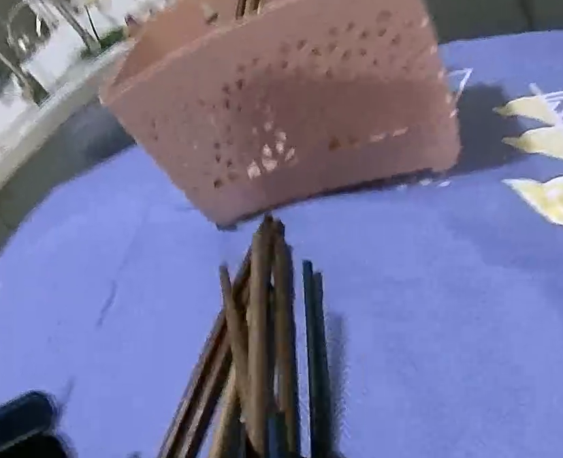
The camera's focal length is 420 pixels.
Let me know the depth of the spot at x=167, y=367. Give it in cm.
19.9
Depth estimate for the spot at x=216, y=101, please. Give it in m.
0.188
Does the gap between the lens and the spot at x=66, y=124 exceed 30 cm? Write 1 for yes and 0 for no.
1
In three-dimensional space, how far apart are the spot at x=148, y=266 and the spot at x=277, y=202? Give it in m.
0.105
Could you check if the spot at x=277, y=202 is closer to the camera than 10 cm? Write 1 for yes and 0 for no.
0
